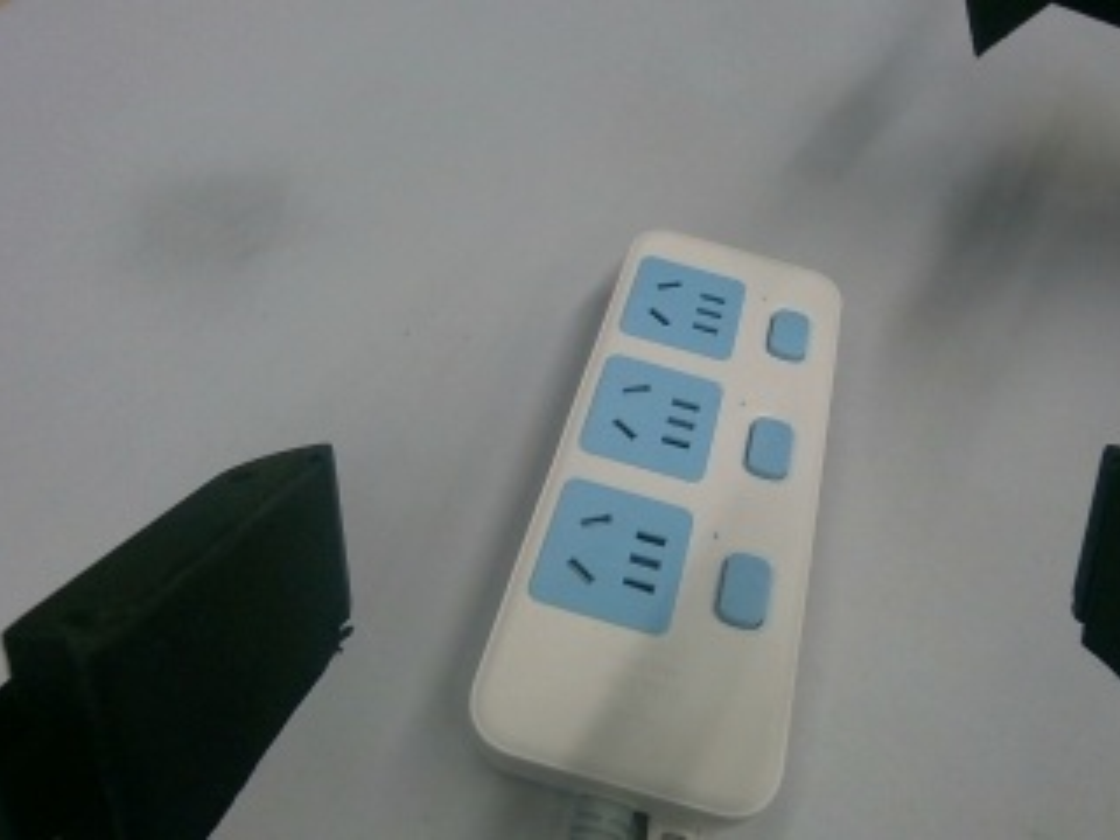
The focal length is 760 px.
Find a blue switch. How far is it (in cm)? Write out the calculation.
Position in the image: (747, 582)
Edges: (738, 628), (750, 555)
Span in pixels = sqrt((750 - 738)**2 + (628 - 555)**2) = 74 px
True span ~ 1.8 cm
Depth = focal length * true span / span in pixels = 760 * 1.8 / 74 = 18.5 cm
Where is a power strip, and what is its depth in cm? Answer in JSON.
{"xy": [631, 694], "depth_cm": 17.0}
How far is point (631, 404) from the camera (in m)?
0.21
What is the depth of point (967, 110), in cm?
36.0
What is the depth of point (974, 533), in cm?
23.8
